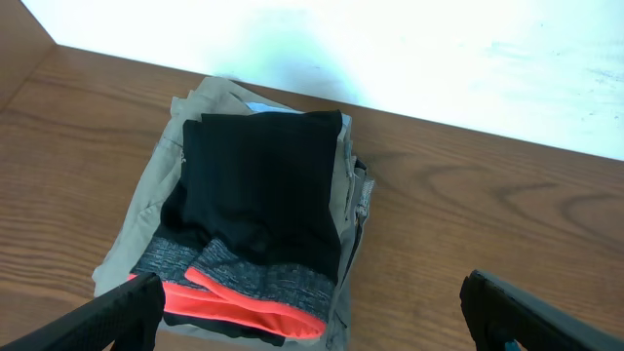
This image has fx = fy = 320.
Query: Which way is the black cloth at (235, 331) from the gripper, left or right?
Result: left
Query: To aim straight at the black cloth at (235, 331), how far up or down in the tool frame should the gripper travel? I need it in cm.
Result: 19.3 down
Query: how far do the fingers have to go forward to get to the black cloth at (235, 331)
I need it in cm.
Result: 13.4
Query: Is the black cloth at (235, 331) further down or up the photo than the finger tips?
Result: down
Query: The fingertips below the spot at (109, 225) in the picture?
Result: yes
